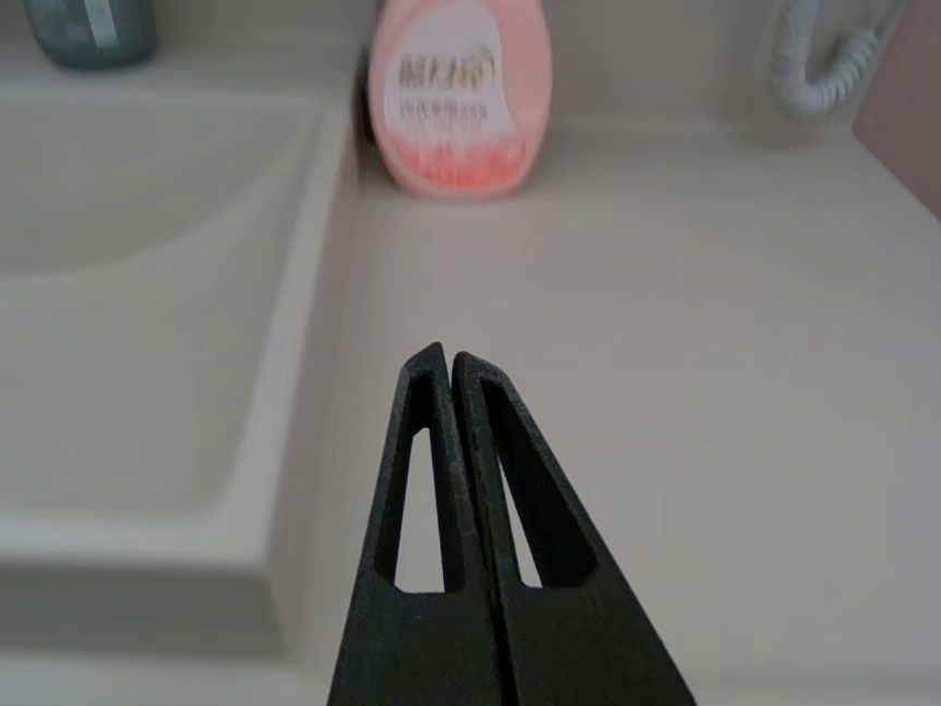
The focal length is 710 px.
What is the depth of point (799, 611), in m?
0.263
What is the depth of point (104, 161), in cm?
44.5
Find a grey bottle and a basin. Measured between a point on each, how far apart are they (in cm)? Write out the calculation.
Grey bottle: at (97, 34), depth: about 42.8 cm
Basin: at (37, 496), depth: about 34.0 cm
Offset in the image plane: about 27.0 cm
Depth offset = 42.8 - 34.0 = 8.8 cm
Distance = sqrt(offset in the image plane^2 + depth offset^2) = sqrt(27.0^2 + 8.8^2) = 28.4 cm
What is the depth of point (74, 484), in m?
0.341
